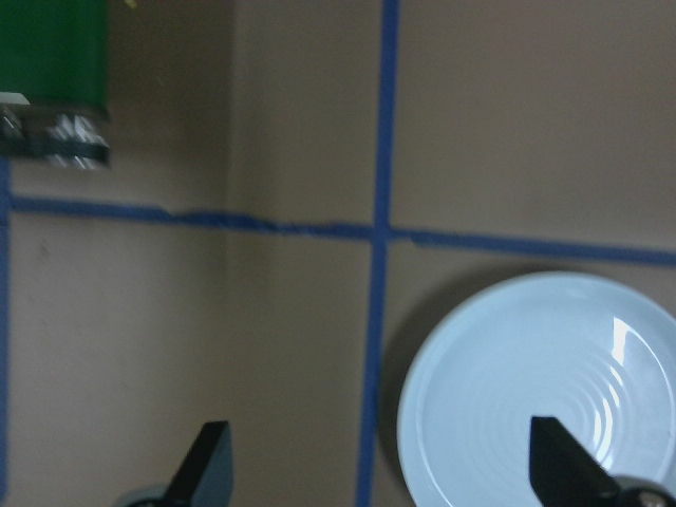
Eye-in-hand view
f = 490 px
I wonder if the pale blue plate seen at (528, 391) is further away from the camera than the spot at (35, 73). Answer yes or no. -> yes
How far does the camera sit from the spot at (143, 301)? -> Estimated at 31.3 centimeters.
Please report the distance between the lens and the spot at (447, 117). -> Roughly 29.7 centimeters.
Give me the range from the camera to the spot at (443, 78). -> Depth: 29.5 centimeters.
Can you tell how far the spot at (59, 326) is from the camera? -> 31.7 centimeters or so.
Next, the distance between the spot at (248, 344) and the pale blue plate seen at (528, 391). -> That's roughly 17.8 centimeters.
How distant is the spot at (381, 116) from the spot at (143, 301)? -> It's about 19.1 centimeters.
